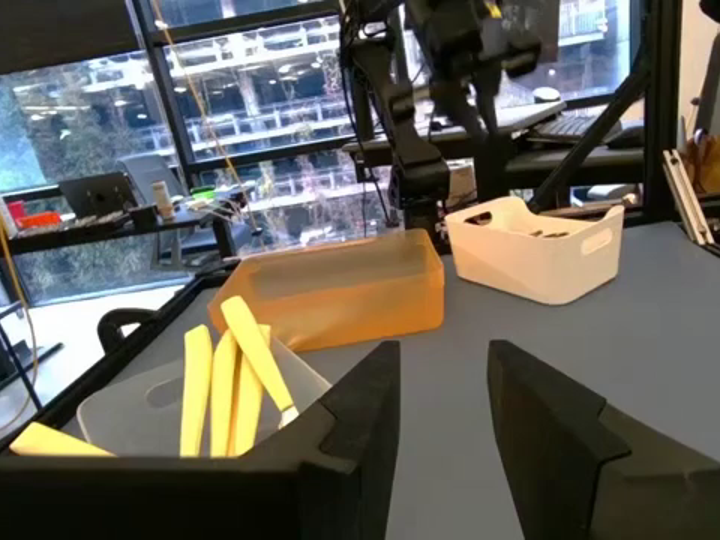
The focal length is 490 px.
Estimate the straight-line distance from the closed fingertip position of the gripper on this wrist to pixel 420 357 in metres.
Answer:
0.369

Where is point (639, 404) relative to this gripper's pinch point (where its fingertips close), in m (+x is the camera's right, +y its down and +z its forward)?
(0.192, 0.081, 0.239)

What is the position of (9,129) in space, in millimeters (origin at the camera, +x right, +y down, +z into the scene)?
(-2365, -950, 3468)

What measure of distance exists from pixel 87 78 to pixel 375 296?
11.945 feet

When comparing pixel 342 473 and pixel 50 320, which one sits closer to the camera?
pixel 342 473

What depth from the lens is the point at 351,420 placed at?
0.223 ft

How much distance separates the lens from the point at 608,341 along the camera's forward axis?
0.435 m

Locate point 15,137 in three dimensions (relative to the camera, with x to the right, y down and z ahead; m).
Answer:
(-2.332, -0.903, 3.476)

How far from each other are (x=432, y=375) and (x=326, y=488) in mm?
408

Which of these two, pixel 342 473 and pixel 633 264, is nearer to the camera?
pixel 342 473

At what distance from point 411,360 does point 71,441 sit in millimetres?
278

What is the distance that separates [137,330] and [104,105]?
335.4 cm

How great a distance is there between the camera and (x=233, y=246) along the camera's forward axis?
236.5 centimetres

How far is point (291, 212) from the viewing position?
131.36 inches

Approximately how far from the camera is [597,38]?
3125mm

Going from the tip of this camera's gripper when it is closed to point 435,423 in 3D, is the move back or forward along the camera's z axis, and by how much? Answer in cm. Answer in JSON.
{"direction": "forward", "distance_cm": 26.3}

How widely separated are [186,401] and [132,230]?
6.675 feet

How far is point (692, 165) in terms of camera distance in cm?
138.0

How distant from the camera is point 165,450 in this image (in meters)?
0.392

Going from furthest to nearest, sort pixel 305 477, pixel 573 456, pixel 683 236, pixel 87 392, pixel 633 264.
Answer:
pixel 683 236 > pixel 633 264 > pixel 87 392 > pixel 573 456 > pixel 305 477

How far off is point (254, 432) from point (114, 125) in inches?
144.88

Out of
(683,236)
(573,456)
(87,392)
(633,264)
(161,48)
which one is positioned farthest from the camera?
(161,48)

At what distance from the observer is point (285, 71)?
10.901 ft

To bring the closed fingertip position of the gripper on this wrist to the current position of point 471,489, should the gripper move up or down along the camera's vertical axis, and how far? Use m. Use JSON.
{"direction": "down", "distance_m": 0.121}

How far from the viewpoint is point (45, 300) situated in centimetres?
355.1

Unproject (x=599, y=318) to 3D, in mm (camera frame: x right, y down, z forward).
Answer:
(245, 50, 477)
